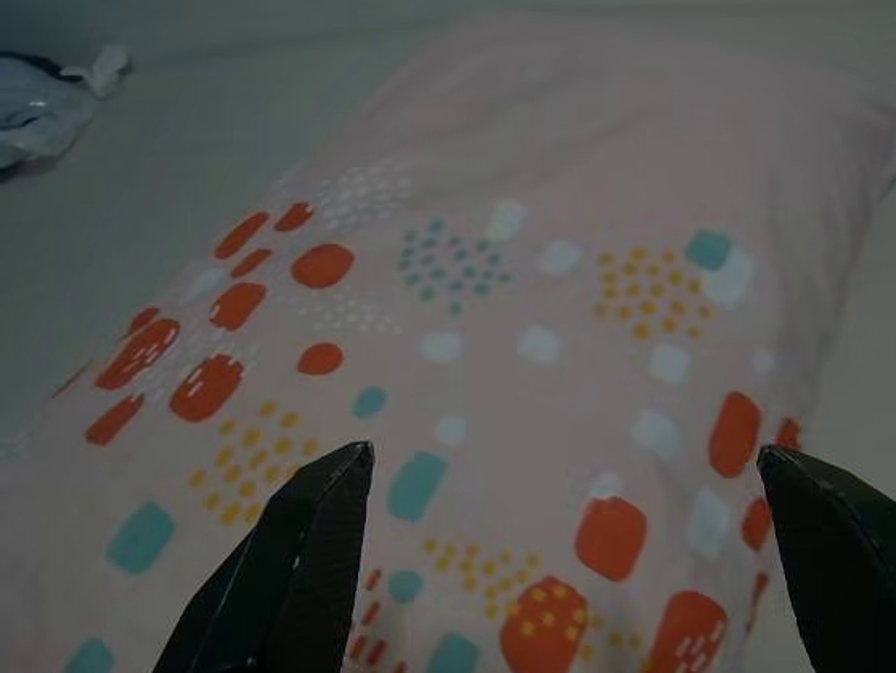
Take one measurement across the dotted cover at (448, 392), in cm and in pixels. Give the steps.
Physical size ≈ 37.8 cm
Opposite edges: (58, 392), (811, 392)
Size in the image = 811 - 58 = 753 px
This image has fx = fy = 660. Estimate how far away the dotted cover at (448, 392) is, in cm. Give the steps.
Depth = focal length · physical size / size in the image = 660 · 37.8 / 753 = 33.1 cm
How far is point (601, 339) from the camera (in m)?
0.30
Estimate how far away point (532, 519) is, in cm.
25.6
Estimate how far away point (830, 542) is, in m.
0.09
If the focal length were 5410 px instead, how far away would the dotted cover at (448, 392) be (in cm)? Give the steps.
Depth = focal length · physical size / size in the image = 5410 · 37.8 / 753 = 271.6 cm
